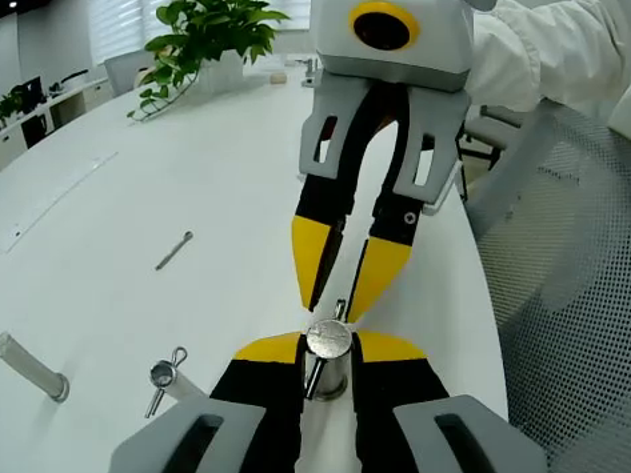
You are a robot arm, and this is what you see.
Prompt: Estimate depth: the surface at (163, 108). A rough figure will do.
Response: Depth: 62 cm.

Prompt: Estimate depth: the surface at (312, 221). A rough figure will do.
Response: Depth: 14 cm.

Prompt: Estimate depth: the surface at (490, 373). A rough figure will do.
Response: Depth: 15 cm.

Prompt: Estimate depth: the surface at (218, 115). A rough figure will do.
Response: Depth: 55 cm.

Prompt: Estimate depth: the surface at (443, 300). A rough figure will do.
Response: Depth: 20 cm.

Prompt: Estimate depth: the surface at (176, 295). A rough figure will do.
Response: Depth: 20 cm.

